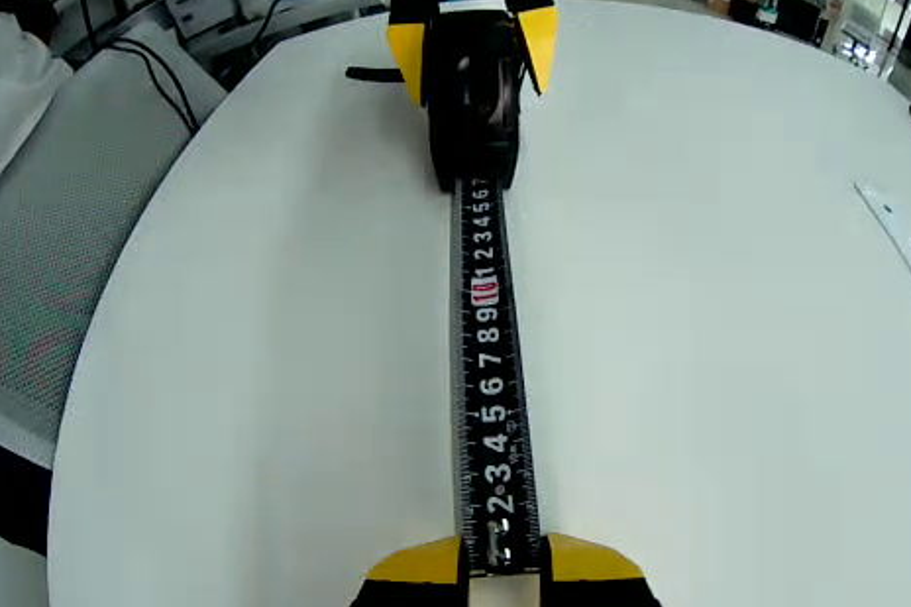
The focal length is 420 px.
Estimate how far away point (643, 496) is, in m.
0.131
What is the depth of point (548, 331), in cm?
16.3
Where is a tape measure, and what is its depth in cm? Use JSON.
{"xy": [497, 511], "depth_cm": 11.7}
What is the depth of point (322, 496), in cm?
13.2
